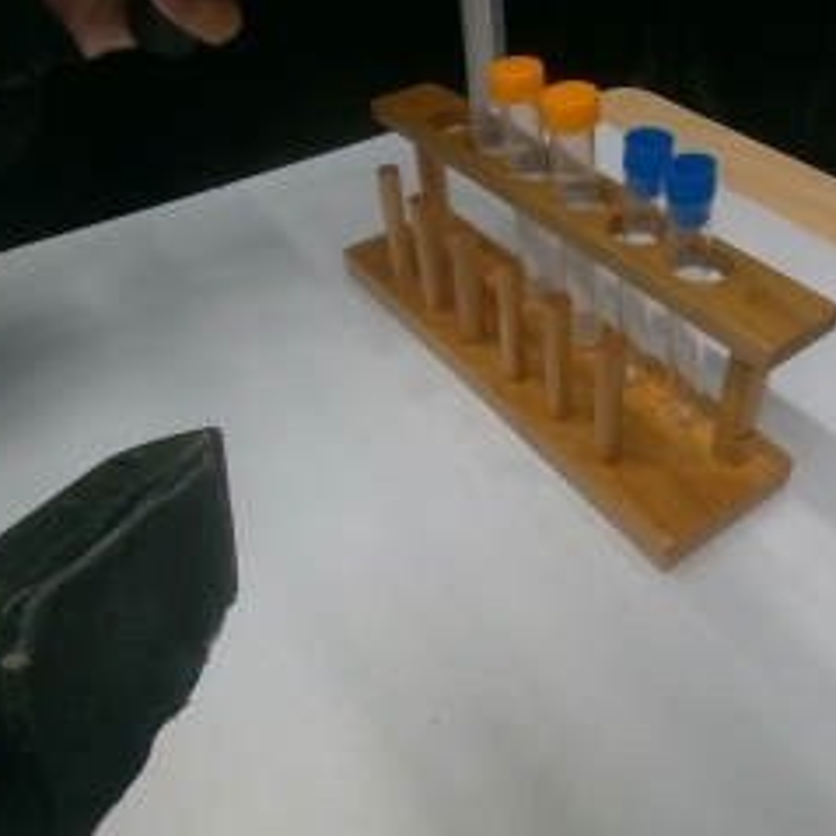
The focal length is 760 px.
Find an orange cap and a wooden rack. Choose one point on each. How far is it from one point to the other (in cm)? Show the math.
Orange cap: at (568, 99), depth ≈ 26.2 cm
Wooden rack: at (669, 477), depth ≈ 28.3 cm
Difference in the image plane ≈ 13.8 cm
Depth difference = 28.3 - 26.2 = 2.1 cm
Straight-line distance = √(difference in the image plane² + depth difference²) = √(13.8² + 2.1²) = 14.0 cm
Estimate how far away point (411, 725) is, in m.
0.234
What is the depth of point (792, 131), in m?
1.496
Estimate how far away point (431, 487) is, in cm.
30.2
